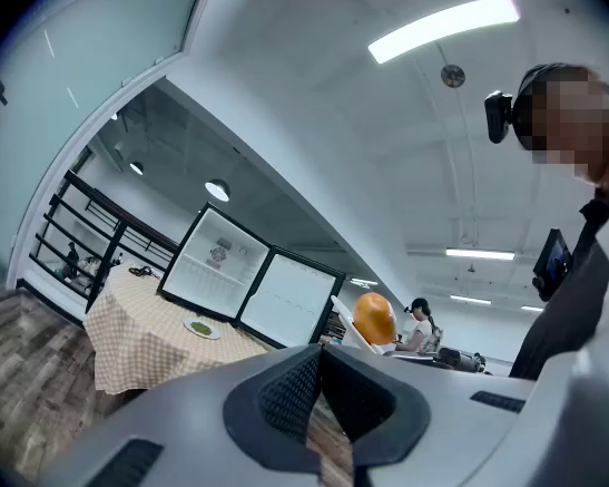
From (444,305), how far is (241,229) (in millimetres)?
6766

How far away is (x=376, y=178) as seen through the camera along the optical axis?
2.954 meters

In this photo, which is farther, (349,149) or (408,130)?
(349,149)

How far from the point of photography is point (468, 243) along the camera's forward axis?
2857 millimetres

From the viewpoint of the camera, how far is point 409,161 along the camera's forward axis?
2.359 meters

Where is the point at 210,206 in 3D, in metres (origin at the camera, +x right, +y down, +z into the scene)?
(-0.447, -0.181, 0.754)

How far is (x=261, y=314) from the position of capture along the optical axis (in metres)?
0.768

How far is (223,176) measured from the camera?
4.118 metres

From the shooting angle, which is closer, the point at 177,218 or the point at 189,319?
the point at 189,319

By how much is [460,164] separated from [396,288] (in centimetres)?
306.1

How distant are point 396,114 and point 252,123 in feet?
6.305

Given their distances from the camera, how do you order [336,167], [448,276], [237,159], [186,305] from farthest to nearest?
[448,276]
[237,159]
[336,167]
[186,305]

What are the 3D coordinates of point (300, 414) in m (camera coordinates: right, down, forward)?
(-0.004, 0.095, 0.067)

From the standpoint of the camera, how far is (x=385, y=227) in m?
3.270

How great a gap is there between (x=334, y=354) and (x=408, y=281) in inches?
204.60

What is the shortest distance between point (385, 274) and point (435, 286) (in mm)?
2875

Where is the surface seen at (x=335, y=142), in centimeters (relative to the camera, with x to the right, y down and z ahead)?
(44.8, -154.5, 233.9)

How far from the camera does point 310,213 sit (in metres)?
2.285

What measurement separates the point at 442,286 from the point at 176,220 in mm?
8873

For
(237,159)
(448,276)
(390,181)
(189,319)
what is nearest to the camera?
(189,319)

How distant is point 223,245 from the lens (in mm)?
978

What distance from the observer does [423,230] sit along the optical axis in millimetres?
3372
